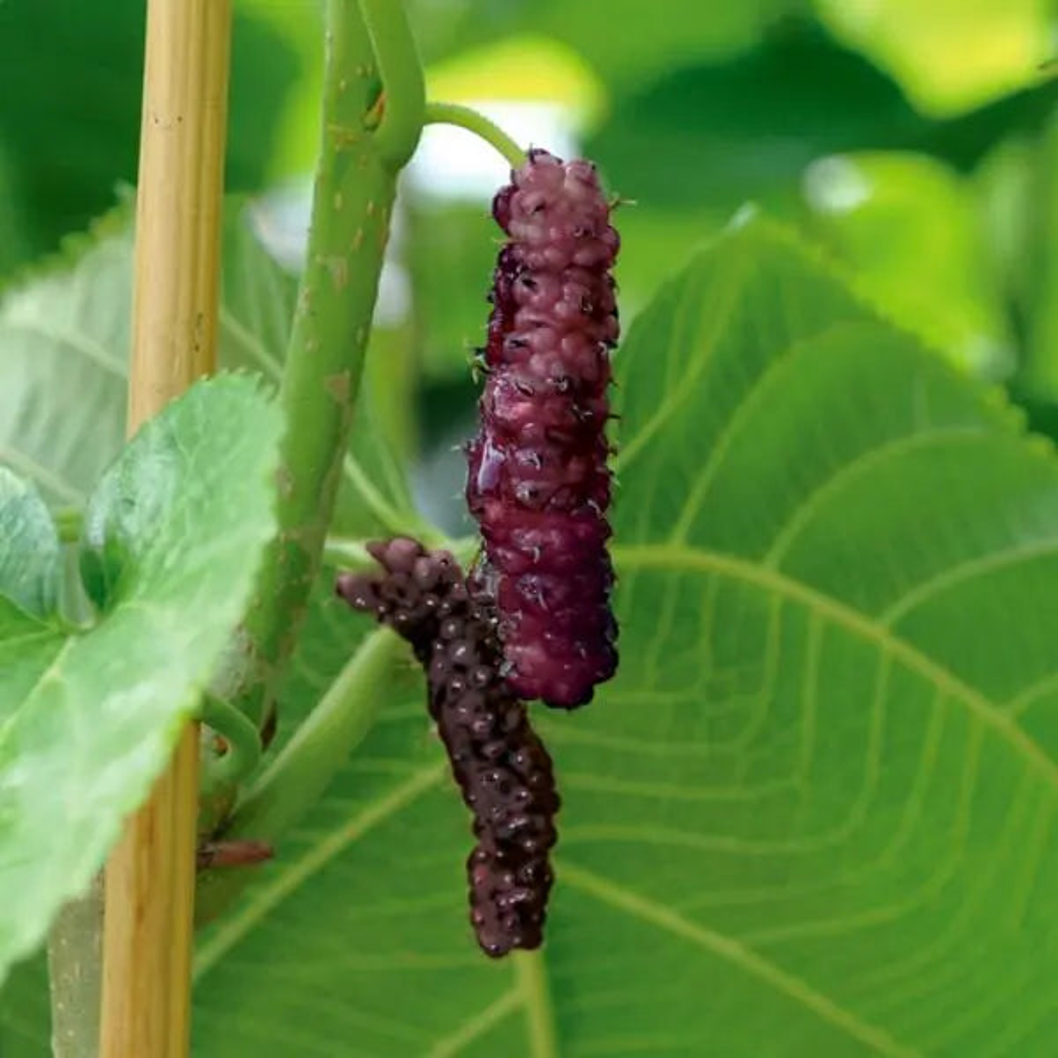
Q: Find the real distance, not the image one, between the ripening mulberry @ (547, 431) and the point at (1005, 817). Use inches. Digits only.
A: 6.8
Q: Find the real distance, not the image one, between the green stem @ (305, 760) and the point at (320, 394). Use inches. Digits only.
A: 2.4
Q: Find the real distance, not the image one, between the point at (923, 776) and the point at (372, 108). Use inches. Digits only.
A: 7.0
Q: Less than 51 inches between the lens and the point at (923, 776)?
A: yes
